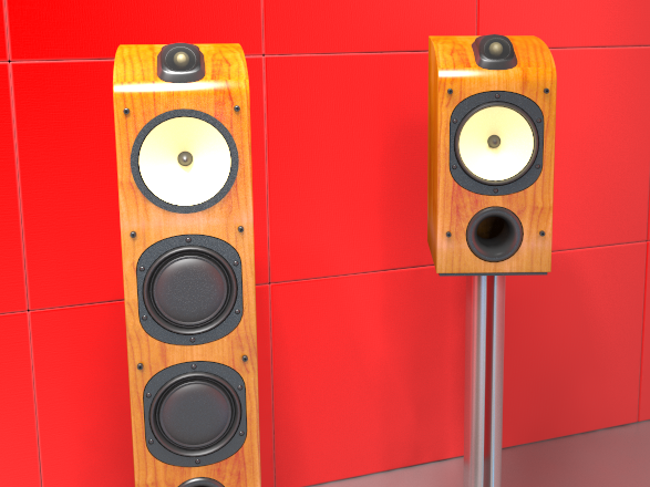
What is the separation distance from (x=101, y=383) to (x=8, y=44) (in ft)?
2.36

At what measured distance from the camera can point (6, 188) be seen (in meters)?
1.97

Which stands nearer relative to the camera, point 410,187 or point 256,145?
point 256,145

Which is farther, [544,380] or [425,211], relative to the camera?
[544,380]

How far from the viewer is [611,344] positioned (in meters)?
2.52

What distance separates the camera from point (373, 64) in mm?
2142

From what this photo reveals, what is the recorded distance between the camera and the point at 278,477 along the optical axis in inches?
90.6

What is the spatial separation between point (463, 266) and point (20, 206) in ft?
2.92

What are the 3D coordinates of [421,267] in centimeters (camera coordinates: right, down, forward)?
(23, 6, 230)

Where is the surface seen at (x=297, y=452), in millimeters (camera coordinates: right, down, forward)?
(-62, 479, 2302)

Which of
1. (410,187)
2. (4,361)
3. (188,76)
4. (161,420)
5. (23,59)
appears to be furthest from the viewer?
(410,187)

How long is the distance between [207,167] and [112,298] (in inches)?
25.0

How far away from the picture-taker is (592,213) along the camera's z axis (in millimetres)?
2412

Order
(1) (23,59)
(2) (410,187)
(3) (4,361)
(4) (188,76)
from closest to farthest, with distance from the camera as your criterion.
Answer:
(4) (188,76) → (1) (23,59) → (3) (4,361) → (2) (410,187)

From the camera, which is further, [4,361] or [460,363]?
[460,363]

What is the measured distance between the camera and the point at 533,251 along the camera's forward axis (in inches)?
67.3

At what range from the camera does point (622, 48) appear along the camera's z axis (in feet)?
7.65

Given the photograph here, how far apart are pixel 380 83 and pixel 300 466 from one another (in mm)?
900

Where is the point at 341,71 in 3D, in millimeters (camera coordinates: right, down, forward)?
(36, -374, 2121)

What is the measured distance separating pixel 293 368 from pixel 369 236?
342 millimetres

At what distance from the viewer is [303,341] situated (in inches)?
88.3

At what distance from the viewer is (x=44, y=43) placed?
1923 millimetres

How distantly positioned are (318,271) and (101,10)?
725mm
